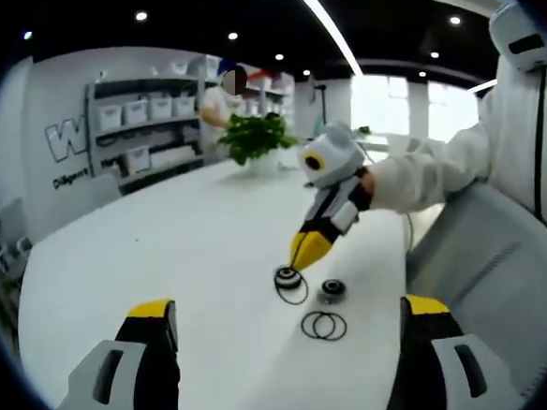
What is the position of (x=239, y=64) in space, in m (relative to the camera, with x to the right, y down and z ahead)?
(-0.723, -2.813, 3.216)

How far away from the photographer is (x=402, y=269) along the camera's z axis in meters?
0.28

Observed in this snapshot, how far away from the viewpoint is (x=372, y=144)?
2.80 m

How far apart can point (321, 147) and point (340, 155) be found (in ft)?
0.08

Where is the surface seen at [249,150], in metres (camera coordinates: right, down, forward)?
(-0.106, -0.240, 0.849)

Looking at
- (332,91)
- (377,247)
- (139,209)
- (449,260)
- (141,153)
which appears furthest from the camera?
(332,91)

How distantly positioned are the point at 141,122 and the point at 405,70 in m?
5.73

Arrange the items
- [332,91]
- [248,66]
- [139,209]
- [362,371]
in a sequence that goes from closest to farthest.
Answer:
1. [362,371]
2. [139,209]
3. [248,66]
4. [332,91]

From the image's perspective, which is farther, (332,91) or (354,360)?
(332,91)

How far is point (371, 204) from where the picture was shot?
10.52 inches

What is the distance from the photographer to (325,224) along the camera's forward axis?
0.22 metres

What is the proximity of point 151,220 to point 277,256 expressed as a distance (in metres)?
0.44

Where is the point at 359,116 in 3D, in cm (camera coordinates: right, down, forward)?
(222.0, -235.2, 452.5)

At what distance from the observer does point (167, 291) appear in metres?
0.28

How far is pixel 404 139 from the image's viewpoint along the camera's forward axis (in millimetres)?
4100

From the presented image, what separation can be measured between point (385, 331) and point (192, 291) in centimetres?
28.9

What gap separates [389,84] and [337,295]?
5651 millimetres

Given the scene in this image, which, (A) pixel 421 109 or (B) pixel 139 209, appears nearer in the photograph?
(B) pixel 139 209

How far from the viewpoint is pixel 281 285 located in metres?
0.28

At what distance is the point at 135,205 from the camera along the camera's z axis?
2.312ft

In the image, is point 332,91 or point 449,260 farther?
point 332,91

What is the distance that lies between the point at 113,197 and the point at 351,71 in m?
5.71

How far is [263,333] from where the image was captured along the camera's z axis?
8.28 inches
